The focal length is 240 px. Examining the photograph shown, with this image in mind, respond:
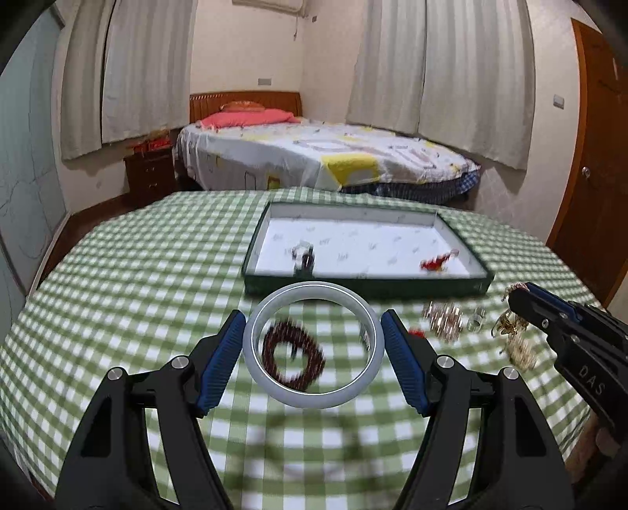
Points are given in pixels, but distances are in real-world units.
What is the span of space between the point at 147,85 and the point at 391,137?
2.21 meters

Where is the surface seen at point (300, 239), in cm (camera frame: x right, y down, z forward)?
(-2.3, -2.2, 38.5)

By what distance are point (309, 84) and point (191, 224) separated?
9.318ft

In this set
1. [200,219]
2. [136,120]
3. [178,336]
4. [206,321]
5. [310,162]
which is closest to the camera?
[178,336]

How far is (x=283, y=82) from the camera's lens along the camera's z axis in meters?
2.40

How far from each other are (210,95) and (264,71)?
2.459 ft

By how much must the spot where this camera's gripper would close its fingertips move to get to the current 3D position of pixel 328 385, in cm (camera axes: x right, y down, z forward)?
(1.2, 7.9, 5.5)

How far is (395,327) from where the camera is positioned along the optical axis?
0.10 m

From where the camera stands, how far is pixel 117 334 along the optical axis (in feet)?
0.64

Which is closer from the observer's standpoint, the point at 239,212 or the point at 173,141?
the point at 239,212

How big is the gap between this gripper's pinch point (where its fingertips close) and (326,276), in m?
0.13

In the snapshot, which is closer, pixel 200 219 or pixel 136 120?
pixel 200 219

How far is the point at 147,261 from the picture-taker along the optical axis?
0.31m

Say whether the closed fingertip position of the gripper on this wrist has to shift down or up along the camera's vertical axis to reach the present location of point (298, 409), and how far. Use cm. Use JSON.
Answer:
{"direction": "down", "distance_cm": 9.1}

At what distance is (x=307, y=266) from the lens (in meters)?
0.31

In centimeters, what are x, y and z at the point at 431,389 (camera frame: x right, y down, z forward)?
(3.9, 4.5, 6.4)

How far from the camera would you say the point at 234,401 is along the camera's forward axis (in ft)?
0.54

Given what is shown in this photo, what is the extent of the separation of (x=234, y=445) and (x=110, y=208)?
2516mm

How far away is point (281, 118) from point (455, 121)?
1.54 m

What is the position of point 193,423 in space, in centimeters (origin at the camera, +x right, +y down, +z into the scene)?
(-3.4, 4.8, 4.9)

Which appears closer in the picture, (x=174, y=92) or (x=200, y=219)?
(x=200, y=219)

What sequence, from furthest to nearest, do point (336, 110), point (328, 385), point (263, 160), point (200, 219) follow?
point (336, 110) → point (263, 160) → point (200, 219) → point (328, 385)

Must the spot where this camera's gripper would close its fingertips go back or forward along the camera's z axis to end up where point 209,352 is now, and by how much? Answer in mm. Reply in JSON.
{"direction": "back", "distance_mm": 50}

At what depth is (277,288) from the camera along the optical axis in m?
0.27

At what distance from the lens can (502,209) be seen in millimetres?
1350

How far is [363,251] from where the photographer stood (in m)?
0.36

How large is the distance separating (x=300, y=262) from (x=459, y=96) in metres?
1.78
